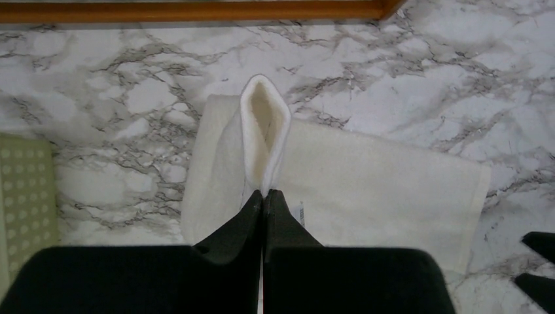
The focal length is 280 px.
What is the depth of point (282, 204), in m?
0.119
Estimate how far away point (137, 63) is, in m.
0.336
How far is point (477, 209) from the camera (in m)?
0.390
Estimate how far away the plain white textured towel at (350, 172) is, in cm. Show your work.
Actual size ~ 39.8 cm
Endpoints: (192, 156), (487, 187)
Apparent size = sqrt((487 - 192)**2 + (187 - 156)**2) = 297 px
Depth = focal length * actual size / apparent size = 280 * 39.8 / 297 = 37.5 cm
